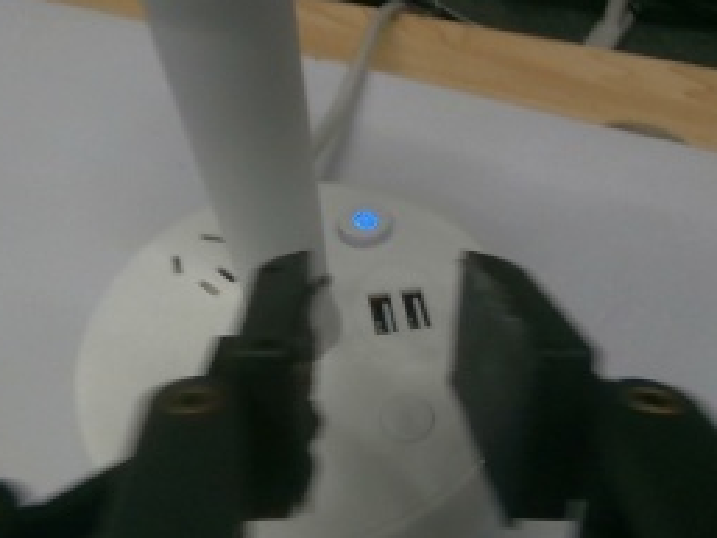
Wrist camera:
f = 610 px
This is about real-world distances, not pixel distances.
How far is the spot at pixel (283, 533) to the spot at pixel (163, 285)?
Answer:
Roughly 7.6 centimetres.
What's the camera depth reading for the spot at pixel (520, 536)?
Answer:
Roughly 14.7 centimetres.
The spot at pixel (118, 413) and the spot at pixel (344, 277): which is further from the camera?
Answer:
The spot at pixel (344, 277).
Does the gap between the lens and the spot at pixel (163, 285) exceed 34 centimetres?
Answer:
No.
Quick check: how far is the spot at pixel (520, 536) from the spot at pixel (486, 308)?
Answer:
Roughly 8.6 centimetres.
Q: distance between the spot at pixel (274, 397) and the spot at pixel (344, 277)?
Answer:
Roughly 9.3 centimetres.
